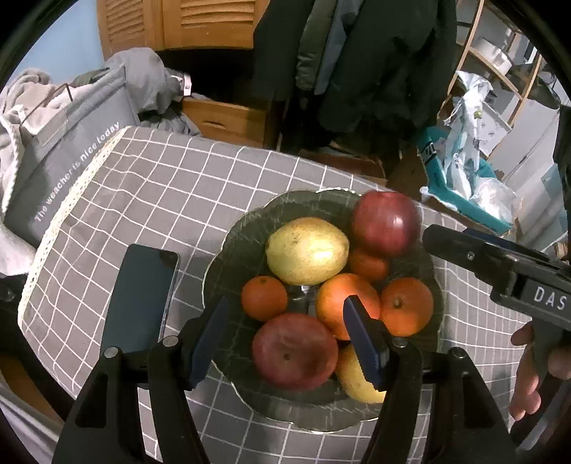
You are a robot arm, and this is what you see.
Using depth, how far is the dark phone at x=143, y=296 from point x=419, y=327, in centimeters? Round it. About 29 centimeters, straight-line.
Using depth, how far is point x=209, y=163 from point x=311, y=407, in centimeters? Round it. About 32 centimeters, straight-line.
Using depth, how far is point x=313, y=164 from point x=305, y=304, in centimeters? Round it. About 19 centimeters, straight-line.
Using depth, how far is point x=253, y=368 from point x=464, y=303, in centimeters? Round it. About 31 centimeters, straight-line.
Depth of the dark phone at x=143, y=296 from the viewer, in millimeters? About 197 millimeters.
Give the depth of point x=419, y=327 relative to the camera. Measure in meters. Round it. 0.18 meters.
